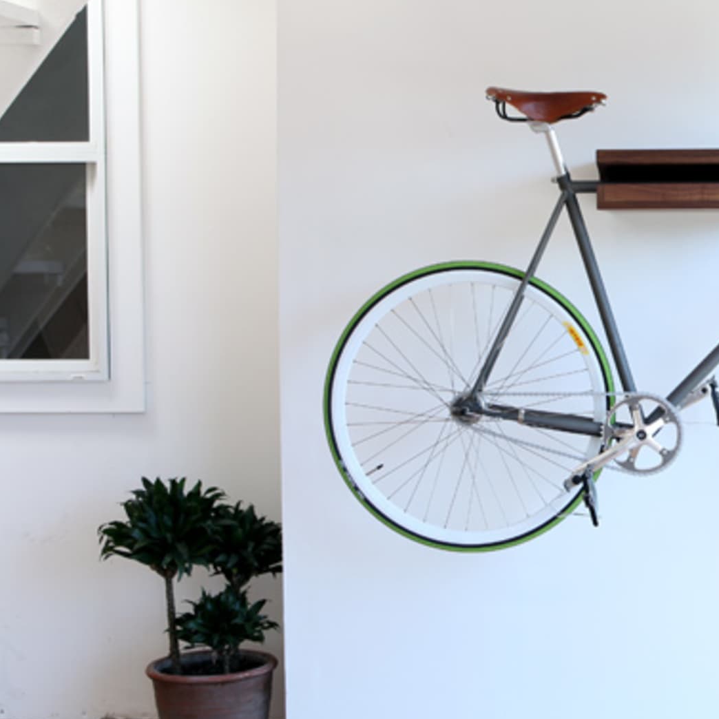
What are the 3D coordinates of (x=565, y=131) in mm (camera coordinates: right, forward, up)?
(523, 3486, 579)

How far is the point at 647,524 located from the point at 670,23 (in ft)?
4.17

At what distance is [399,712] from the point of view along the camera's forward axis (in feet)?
11.8

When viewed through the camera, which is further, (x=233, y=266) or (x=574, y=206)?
(x=233, y=266)

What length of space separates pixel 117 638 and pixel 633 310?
178 cm

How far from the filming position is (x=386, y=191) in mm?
3554

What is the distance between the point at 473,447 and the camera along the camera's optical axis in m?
3.56

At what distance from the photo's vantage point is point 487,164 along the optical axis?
3517 mm

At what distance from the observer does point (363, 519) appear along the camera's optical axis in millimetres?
3579

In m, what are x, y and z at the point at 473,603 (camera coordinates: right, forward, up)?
(0.29, 3.55, -0.63)

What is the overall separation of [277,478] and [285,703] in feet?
2.07

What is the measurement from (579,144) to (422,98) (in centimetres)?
42

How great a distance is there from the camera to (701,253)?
11.4 feet

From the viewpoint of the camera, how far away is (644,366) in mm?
3491

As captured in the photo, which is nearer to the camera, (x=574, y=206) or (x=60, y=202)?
(x=574, y=206)

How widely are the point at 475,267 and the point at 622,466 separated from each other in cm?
57

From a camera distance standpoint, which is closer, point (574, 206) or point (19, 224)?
point (574, 206)

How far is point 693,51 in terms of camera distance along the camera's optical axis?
11.3 ft

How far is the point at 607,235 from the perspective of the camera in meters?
3.49

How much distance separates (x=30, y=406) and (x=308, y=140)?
3.84 ft

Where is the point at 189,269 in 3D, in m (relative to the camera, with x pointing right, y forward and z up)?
(-0.49, 3.99, 0.26)
